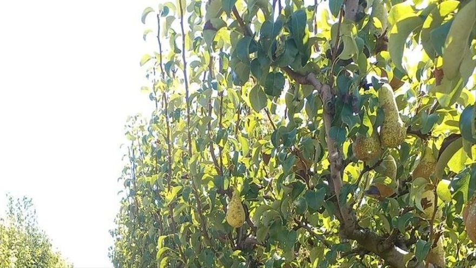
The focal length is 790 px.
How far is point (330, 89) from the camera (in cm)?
158.6
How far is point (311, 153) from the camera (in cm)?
173.8
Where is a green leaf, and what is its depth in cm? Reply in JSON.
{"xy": [401, 38], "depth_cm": 119.5}
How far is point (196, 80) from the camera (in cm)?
224.0
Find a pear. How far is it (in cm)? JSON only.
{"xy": [391, 119], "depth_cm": 156.8}
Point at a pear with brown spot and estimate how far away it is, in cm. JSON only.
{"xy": [235, 211], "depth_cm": 203.0}
